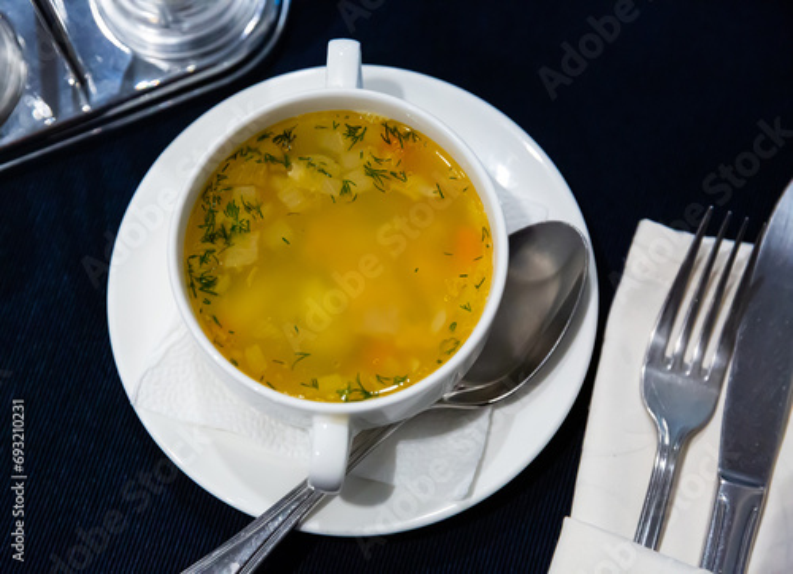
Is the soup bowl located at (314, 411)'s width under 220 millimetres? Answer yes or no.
Yes

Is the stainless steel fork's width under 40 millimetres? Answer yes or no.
Yes

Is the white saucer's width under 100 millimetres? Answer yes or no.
No

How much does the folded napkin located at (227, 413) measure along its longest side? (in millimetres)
close to 118 millimetres

